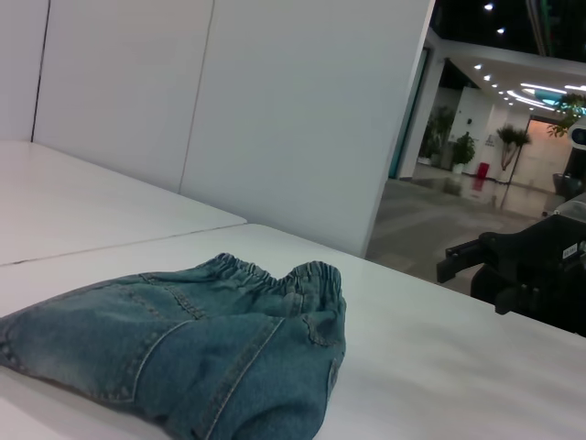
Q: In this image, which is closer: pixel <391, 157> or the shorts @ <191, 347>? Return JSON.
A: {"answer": "shorts @ <191, 347>"}
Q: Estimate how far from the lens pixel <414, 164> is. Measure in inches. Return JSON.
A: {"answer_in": 212.7}
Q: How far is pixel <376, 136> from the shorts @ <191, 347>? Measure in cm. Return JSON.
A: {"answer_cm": 63.0}
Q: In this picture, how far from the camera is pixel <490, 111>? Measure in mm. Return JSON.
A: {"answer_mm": 5062}
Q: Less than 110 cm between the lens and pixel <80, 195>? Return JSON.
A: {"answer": true}
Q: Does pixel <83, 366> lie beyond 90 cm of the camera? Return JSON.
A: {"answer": false}
